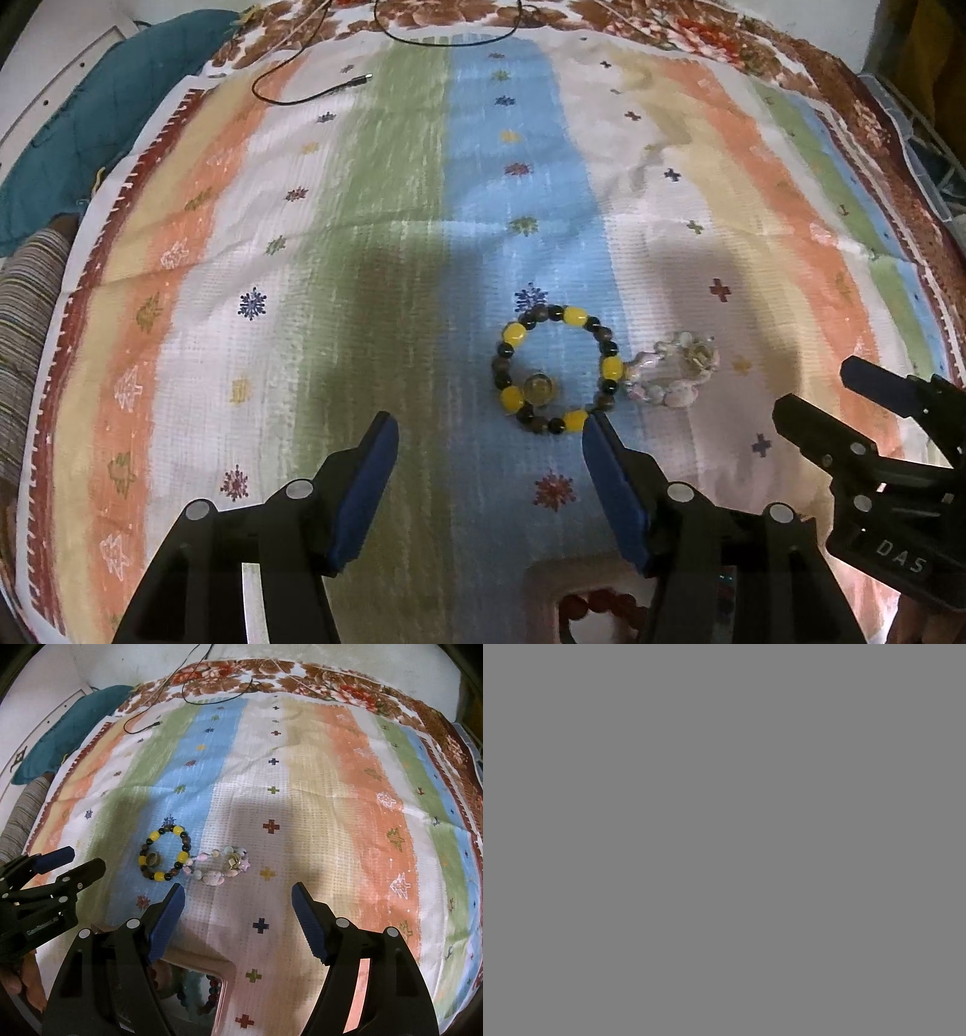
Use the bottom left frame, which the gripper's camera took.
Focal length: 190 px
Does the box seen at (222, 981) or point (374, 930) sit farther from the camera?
Point (374, 930)
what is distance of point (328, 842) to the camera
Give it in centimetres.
20.3 cm
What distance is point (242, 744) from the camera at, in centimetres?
30.5 cm
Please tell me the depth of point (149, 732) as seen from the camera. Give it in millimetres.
371 mm
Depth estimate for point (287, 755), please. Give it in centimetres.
27.0 cm
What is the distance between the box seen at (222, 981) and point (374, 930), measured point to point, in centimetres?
17.2 cm
